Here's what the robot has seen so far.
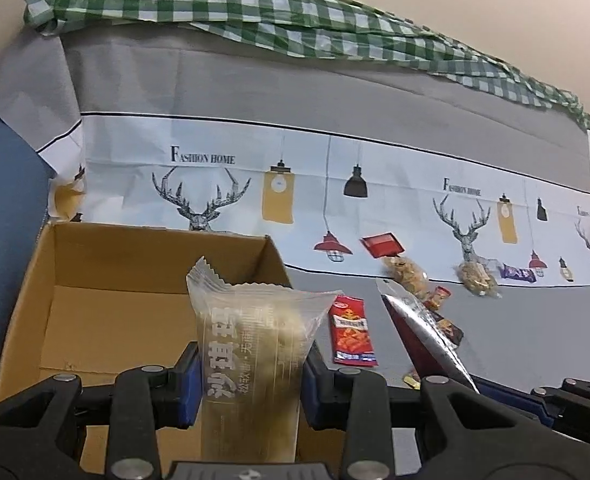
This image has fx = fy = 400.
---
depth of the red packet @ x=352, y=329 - 0.58 m
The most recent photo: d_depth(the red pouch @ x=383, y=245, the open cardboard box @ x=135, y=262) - 0.33 m
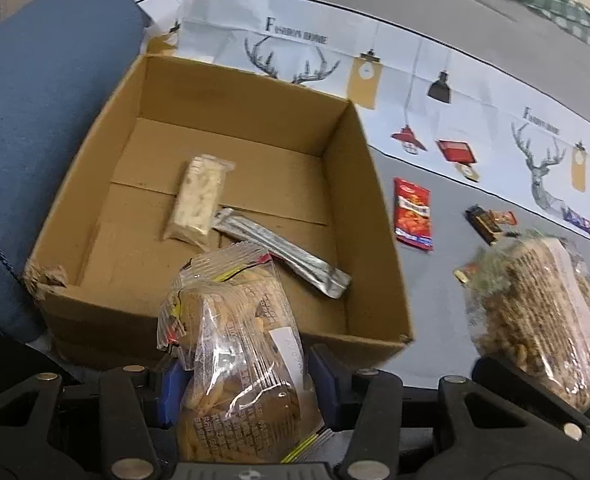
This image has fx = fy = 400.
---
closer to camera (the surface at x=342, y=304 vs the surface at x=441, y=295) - the surface at x=342, y=304
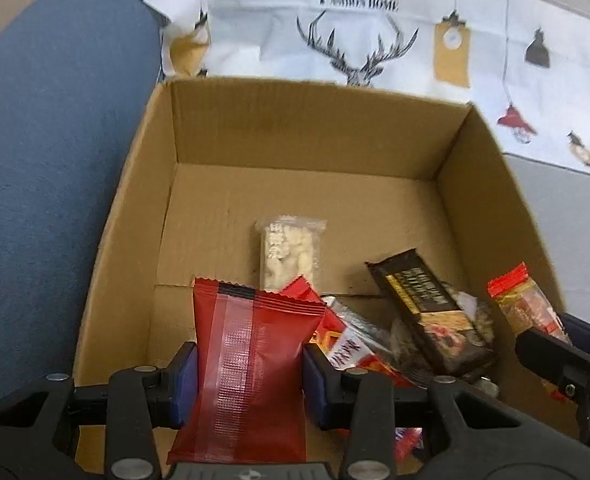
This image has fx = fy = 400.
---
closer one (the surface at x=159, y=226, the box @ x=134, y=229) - the box @ x=134, y=229
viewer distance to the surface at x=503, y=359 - 0.27 m
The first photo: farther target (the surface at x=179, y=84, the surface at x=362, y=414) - the surface at x=179, y=84
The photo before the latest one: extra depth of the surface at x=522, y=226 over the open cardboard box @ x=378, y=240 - 0.32 m
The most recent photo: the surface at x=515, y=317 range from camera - 0.16 m
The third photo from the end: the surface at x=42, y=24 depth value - 0.48 m
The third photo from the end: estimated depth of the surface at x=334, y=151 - 0.80 m
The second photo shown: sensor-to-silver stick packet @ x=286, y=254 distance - 0.41 m
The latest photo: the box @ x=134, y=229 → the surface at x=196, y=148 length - 0.13 m
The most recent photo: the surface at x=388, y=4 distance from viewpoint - 0.51 m
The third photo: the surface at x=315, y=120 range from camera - 0.34 m
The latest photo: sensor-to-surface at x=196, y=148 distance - 0.36 m
